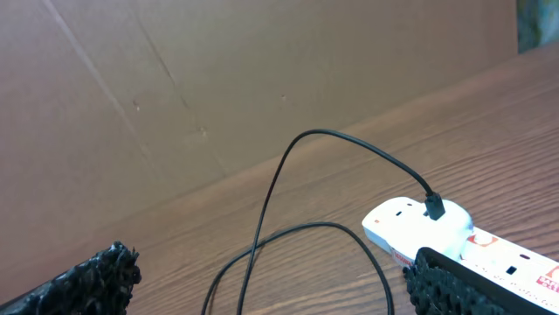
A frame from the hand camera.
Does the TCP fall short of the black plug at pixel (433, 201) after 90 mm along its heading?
Yes
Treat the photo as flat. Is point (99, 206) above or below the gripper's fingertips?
Above
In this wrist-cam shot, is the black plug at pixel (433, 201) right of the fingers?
Yes
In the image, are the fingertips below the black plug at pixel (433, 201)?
Yes
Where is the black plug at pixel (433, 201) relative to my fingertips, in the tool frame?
130 mm right, 61 mm down and 128 mm forward
